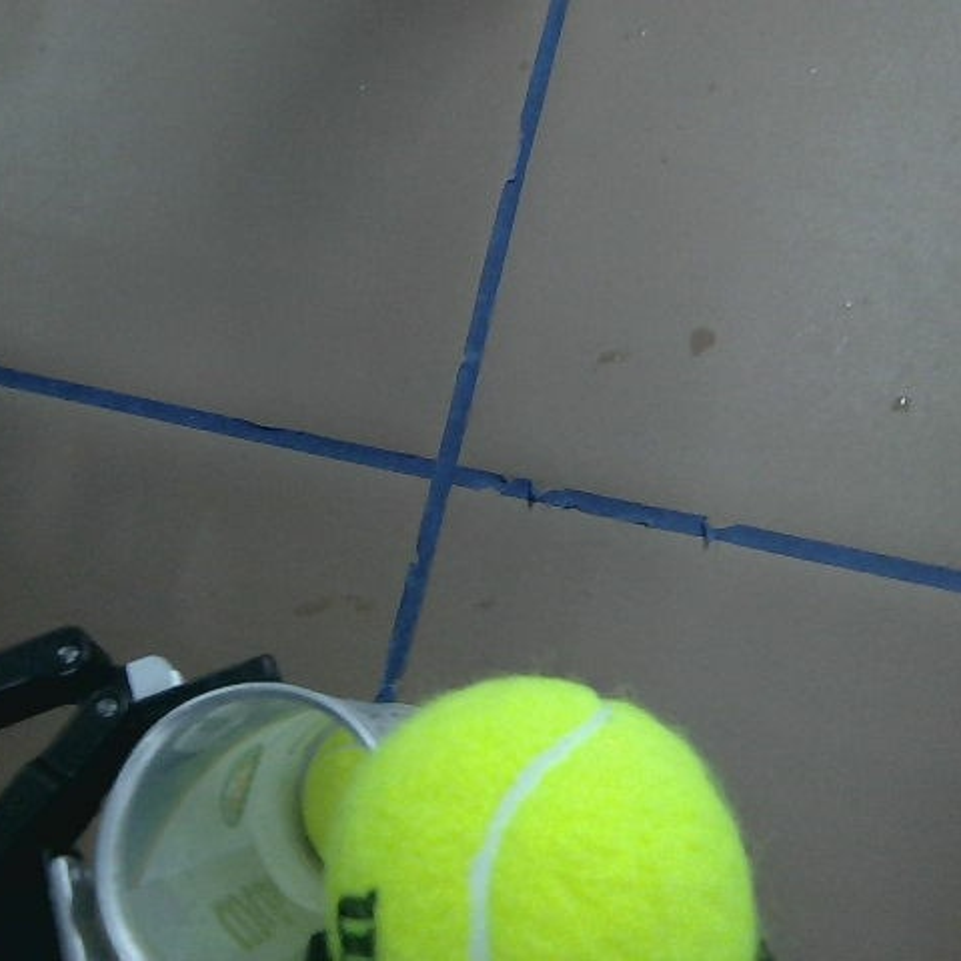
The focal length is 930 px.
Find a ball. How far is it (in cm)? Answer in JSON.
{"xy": [529, 821], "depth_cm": 13.0}
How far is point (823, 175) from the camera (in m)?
0.46
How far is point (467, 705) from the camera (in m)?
0.15
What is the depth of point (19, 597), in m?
0.46
